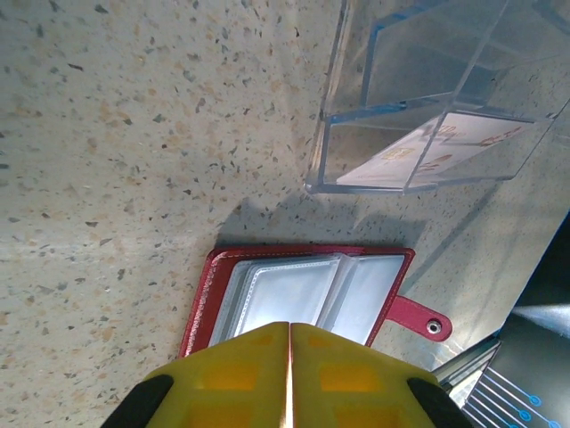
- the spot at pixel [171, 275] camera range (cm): 13.0
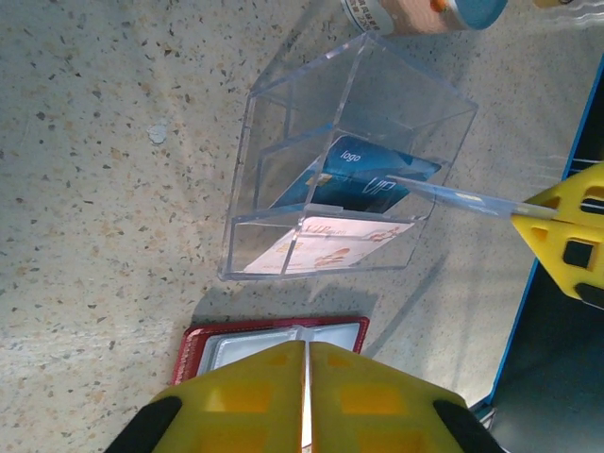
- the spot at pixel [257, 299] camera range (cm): 21.2
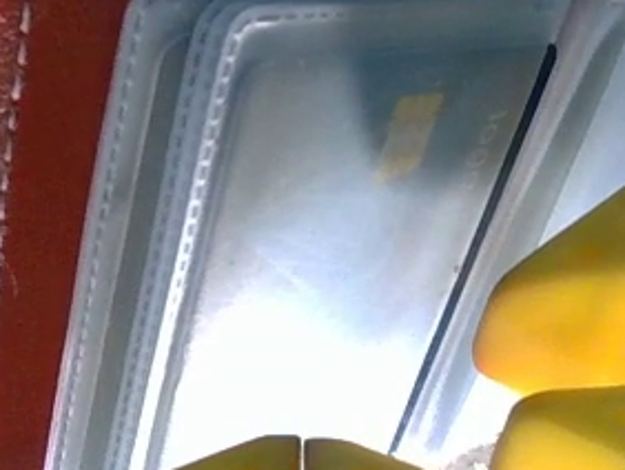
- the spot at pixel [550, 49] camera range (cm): 11.3
